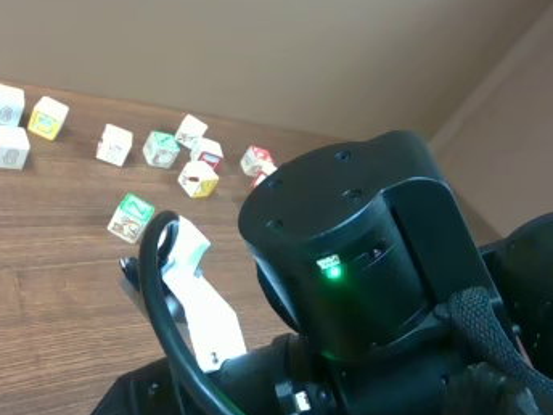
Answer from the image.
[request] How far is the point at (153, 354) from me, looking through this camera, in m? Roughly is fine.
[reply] 0.40 m
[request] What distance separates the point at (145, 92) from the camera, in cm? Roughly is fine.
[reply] 70 cm
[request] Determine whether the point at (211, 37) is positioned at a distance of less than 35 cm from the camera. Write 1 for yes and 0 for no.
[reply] 0
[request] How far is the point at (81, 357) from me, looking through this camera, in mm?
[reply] 364 mm
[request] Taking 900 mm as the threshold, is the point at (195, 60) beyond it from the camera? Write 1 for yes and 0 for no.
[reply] 0
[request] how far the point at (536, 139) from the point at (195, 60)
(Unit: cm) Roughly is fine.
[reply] 71 cm
